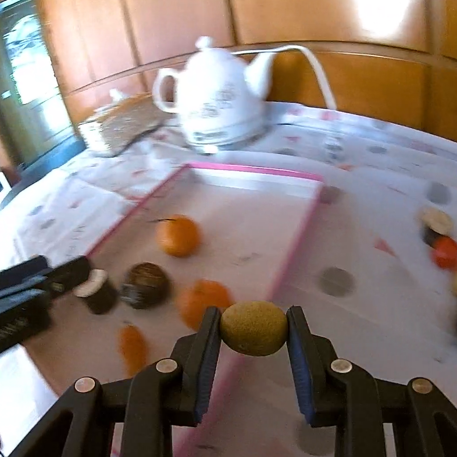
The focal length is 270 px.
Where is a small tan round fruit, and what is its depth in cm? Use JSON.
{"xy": [253, 328], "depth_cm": 10.5}
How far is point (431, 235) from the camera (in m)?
0.23
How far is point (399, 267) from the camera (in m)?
0.22
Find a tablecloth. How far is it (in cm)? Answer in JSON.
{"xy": [392, 330], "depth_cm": 17.8}
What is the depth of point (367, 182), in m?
0.30
